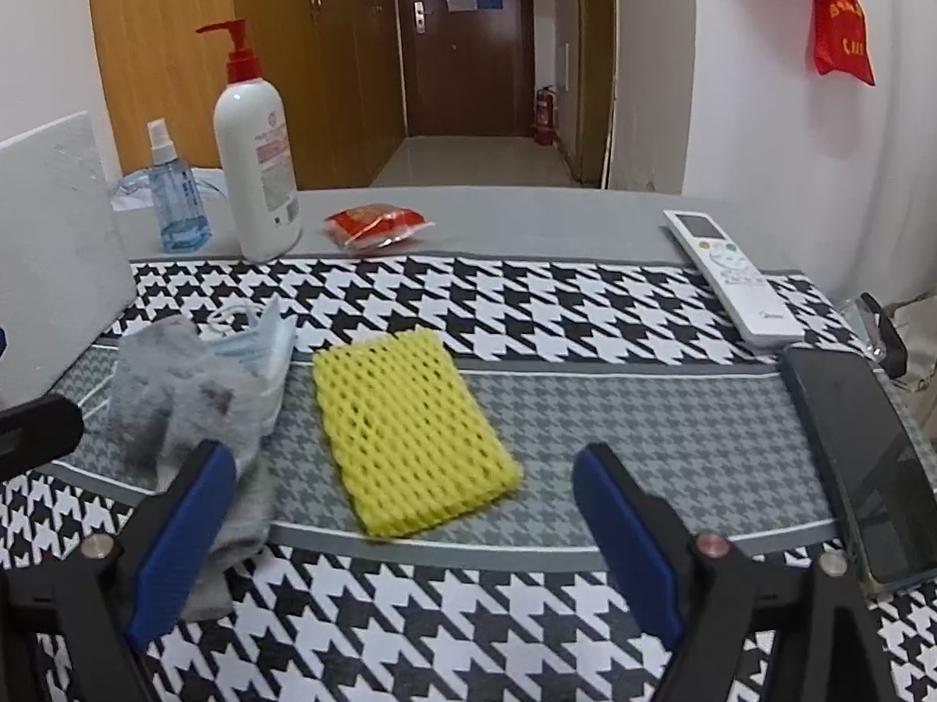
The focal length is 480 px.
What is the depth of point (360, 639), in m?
0.139
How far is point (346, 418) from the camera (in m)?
0.212
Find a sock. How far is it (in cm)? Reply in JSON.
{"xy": [169, 401], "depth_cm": 18.2}
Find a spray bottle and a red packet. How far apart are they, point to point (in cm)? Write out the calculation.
Spray bottle: pixel (176, 198), depth ≈ 40.0 cm
Red packet: pixel (374, 225), depth ≈ 36.5 cm
Difference in the image plane ≈ 19.2 cm
Depth difference = 40.0 - 36.5 = 3.5 cm
Total distance = √(difference in the image plane² + depth difference²) = √(19.2² + 3.5²) = 19.5 cm
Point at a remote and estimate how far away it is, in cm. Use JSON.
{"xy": [729, 275], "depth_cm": 27.6}
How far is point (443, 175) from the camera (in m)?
2.847
